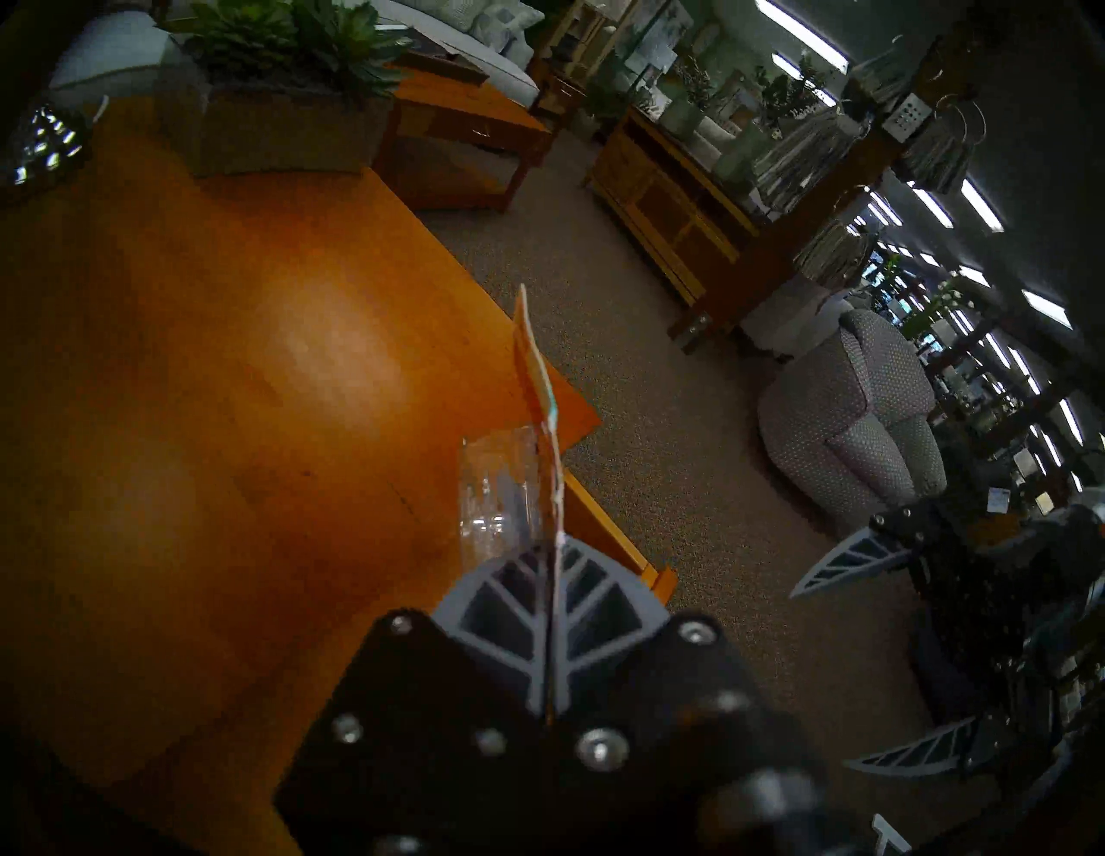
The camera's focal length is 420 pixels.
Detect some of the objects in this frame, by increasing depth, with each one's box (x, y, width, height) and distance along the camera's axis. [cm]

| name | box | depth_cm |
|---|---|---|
| green potted plant | [157, 0, 253, 176] | 26.8 |
| green succulent planter | [156, 38, 237, 139] | 27.7 |
| wooden end table | [373, 70, 180, 141] | 119.9 |
| gray upholstered armchair | [758, 310, 189, 219] | 167.1 |
| green potted plant | [713, 54, 111, 131] | 208.2 |
| patterned throw pillow | [469, 0, 76, 53] | 220.6 |
| wooden console cabinet | [586, 108, 173, 196] | 246.3 |
| green potted plant | [659, 54, 52, 86] | 259.0 |
| wooden end table | [530, 71, 56, 68] | 266.5 |
| green potted plant | [901, 280, 73, 61] | 368.5 |
| green potted plant | [573, 79, 80, 60] | 403.8 |

